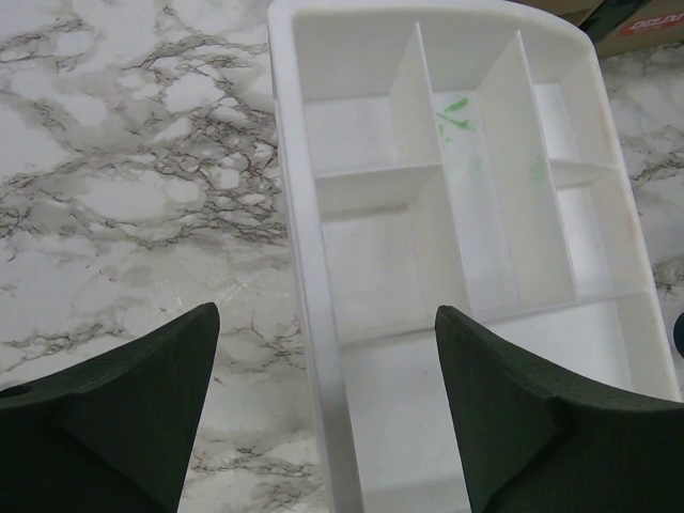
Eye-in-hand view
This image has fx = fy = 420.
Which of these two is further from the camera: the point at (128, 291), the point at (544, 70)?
The point at (128, 291), it's more distant.
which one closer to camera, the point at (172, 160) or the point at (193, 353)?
The point at (193, 353), I think.
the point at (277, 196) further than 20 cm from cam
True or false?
True
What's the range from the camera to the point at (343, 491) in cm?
About 13.7 cm from the camera.
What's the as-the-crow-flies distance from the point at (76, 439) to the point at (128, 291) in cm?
Roughly 35.3 cm in a straight line.
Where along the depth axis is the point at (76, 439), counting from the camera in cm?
7.0 cm or so.
